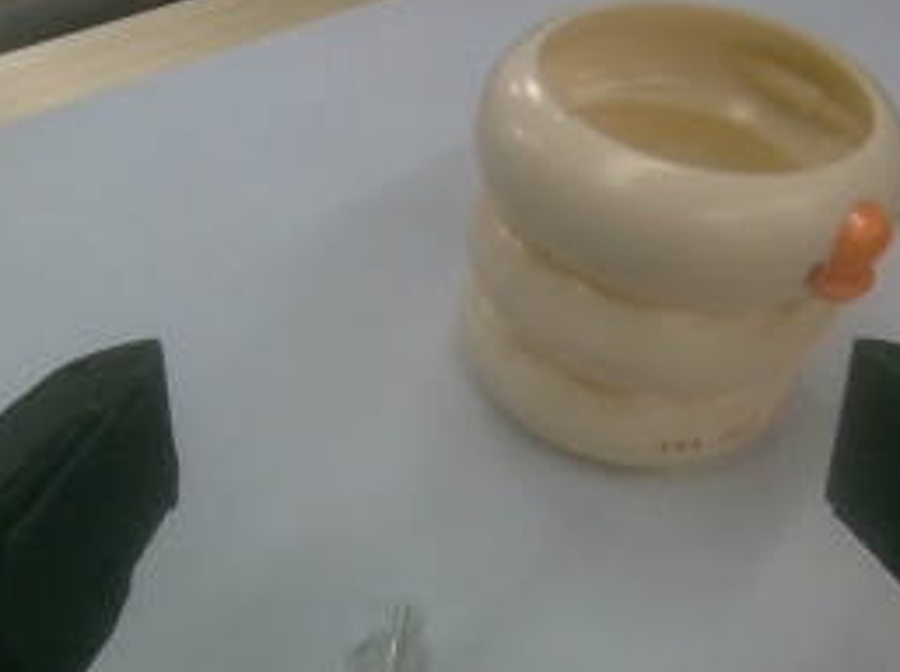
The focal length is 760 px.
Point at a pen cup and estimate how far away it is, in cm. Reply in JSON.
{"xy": [695, 141], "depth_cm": 21.8}
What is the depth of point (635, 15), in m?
0.205
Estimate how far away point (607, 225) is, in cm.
16.1
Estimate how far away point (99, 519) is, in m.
0.074
